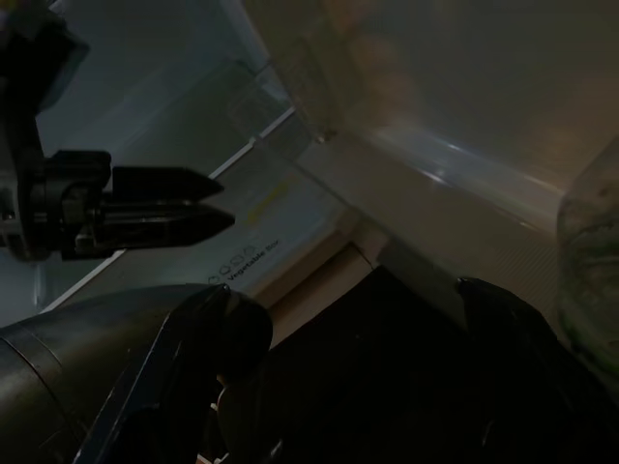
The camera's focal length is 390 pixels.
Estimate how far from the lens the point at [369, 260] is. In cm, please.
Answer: Maybe 64.6 centimetres.
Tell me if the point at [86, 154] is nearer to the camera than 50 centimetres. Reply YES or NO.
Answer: YES.
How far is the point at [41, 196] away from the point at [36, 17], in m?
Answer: My estimate is 0.103 metres.
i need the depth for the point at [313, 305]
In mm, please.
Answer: 626 millimetres, roughly.
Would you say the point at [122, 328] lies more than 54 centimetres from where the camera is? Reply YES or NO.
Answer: NO.
